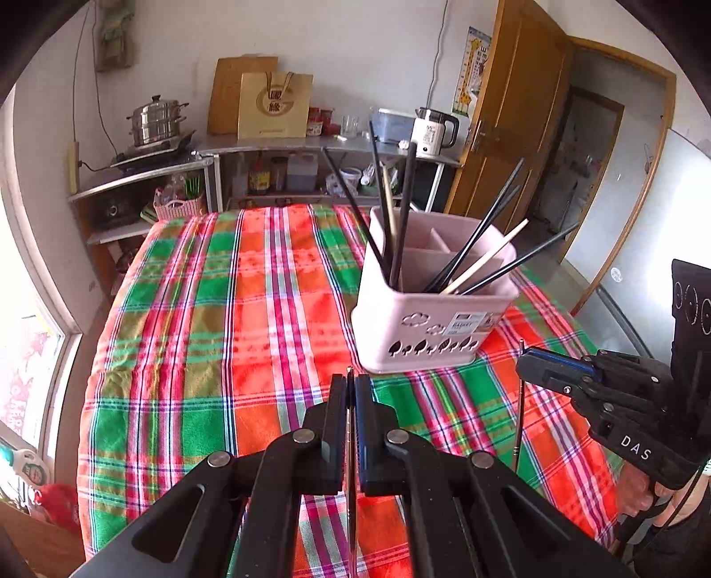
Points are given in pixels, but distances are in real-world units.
Any idea how far the spot at 397,84 is from the spot at 287,201? I'd say 0.942 m.
Tell me the depth offset from the spot at 222,228 to the spot at 330,100. by 0.694 m
Could you estimate how far the spot at 287,201 is from the camera? 1.404 m.
Check whether the spot at 274,131 lies at a greater depth than the spot at 230,198. Return a boolean. false
